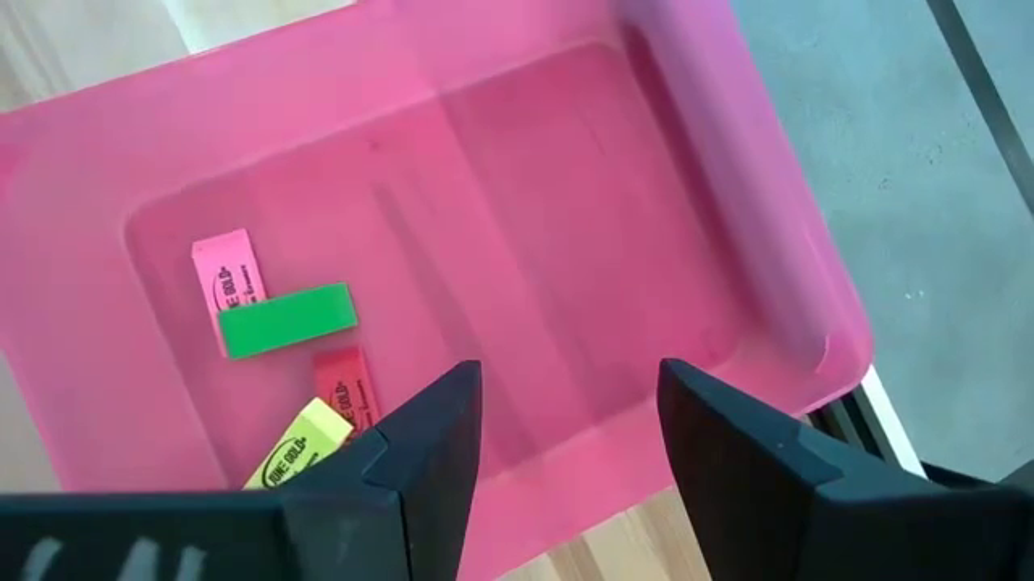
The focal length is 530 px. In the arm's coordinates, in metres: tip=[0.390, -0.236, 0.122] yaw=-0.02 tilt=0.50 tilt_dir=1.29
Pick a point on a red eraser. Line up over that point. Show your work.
Red eraser: pixel (343, 373)
Going straight down, the gripper lands at: (511, 368)
Error right in the picture: about -0.071 m
Error up in the picture: about -0.001 m
Picture right, in the arm's axes = (cos(yaw), sin(yaw)) = (cos(-0.02), sin(-0.02)) = (1.000, -0.020)
Picture up, in the arm's axes = (-sin(yaw), cos(yaw)) = (0.020, 1.000)
Move = error right * picture right + error up * picture up = -0.071 * (1.000, -0.020) + (-0.001) * (0.020, 1.000) = (-0.071, 0.000) m
New position = tip + move = (0.390, -0.236) + (-0.071, 0.000) = (0.319, -0.236) m
Distance to move = sqrt((-0.071)^2 + 0.000^2) = 0.071 m
Lined up to begin with (within 0.02 m)? 0.071 >= 0.02, so no
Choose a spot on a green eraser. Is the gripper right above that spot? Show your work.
Green eraser: pixel (281, 321)
Going straight down, the gripper lands at: (511, 368)
Error right in the picture: about -0.093 m
Error up in the picture: about 0.019 m
Picture right, in the arm's axes = (cos(yaw), sin(yaw)) = (cos(-0.02), sin(-0.02)) = (1.000, -0.020)
Picture up, in the arm's axes = (-sin(yaw), cos(yaw)) = (0.020, 1.000)
Move = error right * picture right + error up * picture up = -0.093 * (1.000, -0.020) + 0.019 * (0.020, 1.000) = (-0.093, 0.021) m
New position = tip + move = (0.390, -0.236) + (-0.093, 0.021) = (0.297, -0.215) m
Distance to move = sqrt((-0.093)^2 + 0.021^2) = 0.095 m
Lined up (within 0.02 m)? 0.095 >= 0.02, so no
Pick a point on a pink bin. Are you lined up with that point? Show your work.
Pink bin: pixel (508, 160)
Going straight down, the gripper lands at: (511, 368)
Error right in the picture: about -0.002 m
Error up in the picture: about 0.096 m
Picture right, in the arm's axes = (cos(yaw), sin(yaw)) = (cos(-0.02), sin(-0.02)) = (1.000, -0.020)
Picture up, in the arm's axes = (-sin(yaw), cos(yaw)) = (0.020, 1.000)
Move = error right * picture right + error up * picture up = -0.002 * (1.000, -0.020) + 0.096 * (0.020, 1.000) = (0.000, 0.096) m
New position = tip + move = (0.390, -0.236) + (0.000, 0.096) = (0.390, -0.140) m
Distance to move = sqrt(0.000^2 + 0.096^2) = 0.096 m
Lined up (within 0.02 m)? 0.096 >= 0.02, so no
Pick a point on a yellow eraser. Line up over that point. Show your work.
Yellow eraser: pixel (317, 433)
Going straight down, the gripper lands at: (511, 368)
Error right in the picture: about -0.079 m
Error up in the picture: about -0.026 m
Picture right, in the arm's axes = (cos(yaw), sin(yaw)) = (cos(-0.02), sin(-0.02)) = (1.000, -0.020)
Picture up, in the arm's axes = (-sin(yaw), cos(yaw)) = (0.020, 1.000)
Move = error right * picture right + error up * picture up = -0.079 * (1.000, -0.020) + (-0.026) * (0.020, 1.000) = (-0.080, -0.024) m
New position = tip + move = (0.390, -0.236) + (-0.080, -0.024) = (0.310, -0.260) m
Distance to move = sqrt((-0.080)^2 + (-0.024)^2) = 0.084 m
Lined up to begin with (within 0.02 m)? 0.084 >= 0.02, so no
